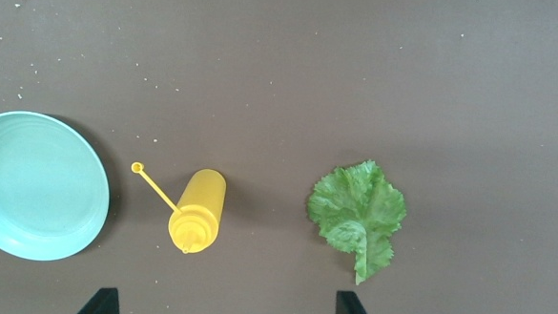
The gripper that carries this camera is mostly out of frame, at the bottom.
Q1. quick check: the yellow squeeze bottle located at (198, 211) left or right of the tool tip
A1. left

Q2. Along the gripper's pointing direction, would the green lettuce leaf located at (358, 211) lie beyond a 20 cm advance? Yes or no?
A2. yes

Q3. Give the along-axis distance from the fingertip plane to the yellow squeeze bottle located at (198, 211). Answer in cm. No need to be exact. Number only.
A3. 19

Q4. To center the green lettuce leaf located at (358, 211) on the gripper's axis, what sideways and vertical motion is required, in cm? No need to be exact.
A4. right by 15, then down by 4

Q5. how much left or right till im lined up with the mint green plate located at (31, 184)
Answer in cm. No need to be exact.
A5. left by 28

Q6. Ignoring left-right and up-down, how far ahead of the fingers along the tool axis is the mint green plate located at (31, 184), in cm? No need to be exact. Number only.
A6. 33

